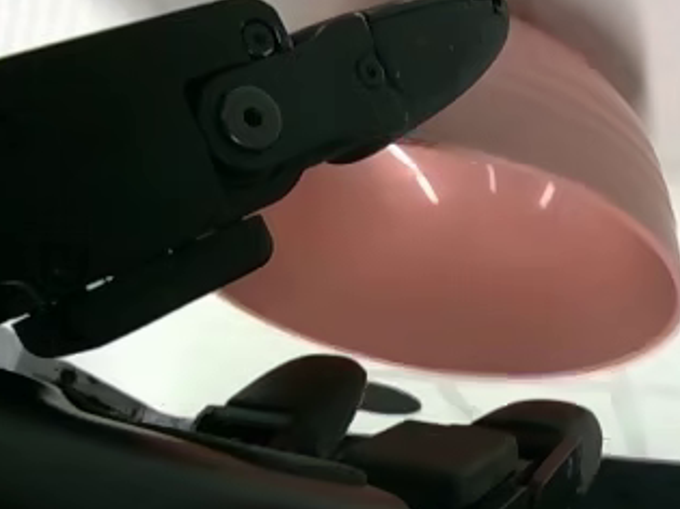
Q: Please report how much more distance separates the camera from the spot at pixel column 493, row 205 than from the spot at pixel column 594, row 154. I need it in centimetres. Just the number.
A: 7.8
Q: depth of the spot at pixel column 631, row 305 relative to the spot at pixel column 430, row 139, how much more
I need it in centimetres. Just the number.
A: 6.5
Q: So how far away from us is the spot at pixel column 87, row 205 in this picture? I need it in centimetres. Just the number.
A: 8.5
Q: What's the depth of the spot at pixel column 264, row 89 in this frame? I need it in centimetres. Just the number.
A: 9.7
Q: Depth reading at the spot at pixel column 109, row 128? I need it in centimetres. Just the number.
A: 8.7
